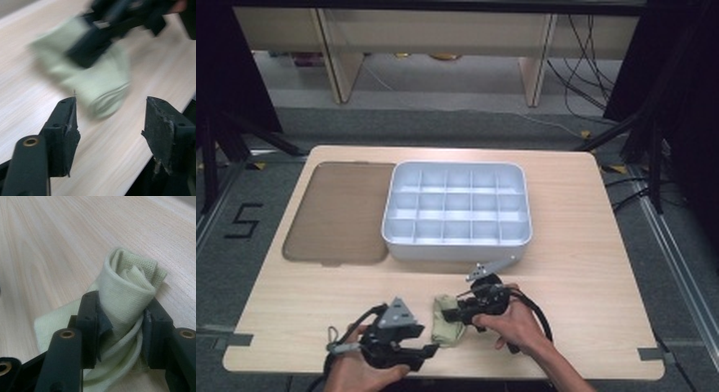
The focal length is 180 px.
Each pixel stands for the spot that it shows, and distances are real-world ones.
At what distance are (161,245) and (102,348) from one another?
0.296 ft

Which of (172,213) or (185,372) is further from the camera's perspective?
(172,213)

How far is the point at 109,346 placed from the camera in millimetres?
81

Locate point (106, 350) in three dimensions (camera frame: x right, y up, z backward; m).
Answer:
(0.004, -0.026, -0.081)

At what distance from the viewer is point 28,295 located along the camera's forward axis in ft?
0.555

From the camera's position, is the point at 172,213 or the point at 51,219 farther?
the point at 51,219

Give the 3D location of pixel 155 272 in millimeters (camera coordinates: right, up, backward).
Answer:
(34, 13, -105)

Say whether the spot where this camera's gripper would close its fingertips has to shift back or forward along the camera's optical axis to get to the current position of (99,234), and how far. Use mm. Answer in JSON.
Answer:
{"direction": "forward", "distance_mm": 51}

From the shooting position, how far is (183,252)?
12.1 cm

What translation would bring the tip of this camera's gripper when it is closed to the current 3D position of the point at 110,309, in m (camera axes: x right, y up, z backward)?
(-0.004, -0.001, 0.032)

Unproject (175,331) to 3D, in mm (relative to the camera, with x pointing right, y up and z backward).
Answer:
(29, -14, -67)

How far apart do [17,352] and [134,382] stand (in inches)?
4.10

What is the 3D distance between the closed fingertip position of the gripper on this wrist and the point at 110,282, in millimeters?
33

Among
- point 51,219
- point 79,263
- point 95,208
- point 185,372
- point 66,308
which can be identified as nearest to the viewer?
point 185,372

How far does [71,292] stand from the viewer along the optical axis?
0.148m

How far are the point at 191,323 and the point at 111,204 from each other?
0.135m

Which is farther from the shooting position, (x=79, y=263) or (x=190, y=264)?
(x=79, y=263)

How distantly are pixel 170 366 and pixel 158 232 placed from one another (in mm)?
105

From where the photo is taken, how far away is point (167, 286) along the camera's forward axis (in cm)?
11.4

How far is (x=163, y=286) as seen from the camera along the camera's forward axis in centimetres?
11.3

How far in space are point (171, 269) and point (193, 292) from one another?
0.022m

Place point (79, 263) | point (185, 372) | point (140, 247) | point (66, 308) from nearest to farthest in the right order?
point (185, 372) < point (66, 308) < point (140, 247) < point (79, 263)

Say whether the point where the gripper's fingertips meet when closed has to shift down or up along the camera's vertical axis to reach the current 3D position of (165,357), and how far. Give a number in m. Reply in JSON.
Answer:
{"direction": "down", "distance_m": 0.019}

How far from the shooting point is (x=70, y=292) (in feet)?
0.488

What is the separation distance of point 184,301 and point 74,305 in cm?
6.7

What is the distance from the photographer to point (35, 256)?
191mm

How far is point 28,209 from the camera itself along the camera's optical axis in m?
0.245
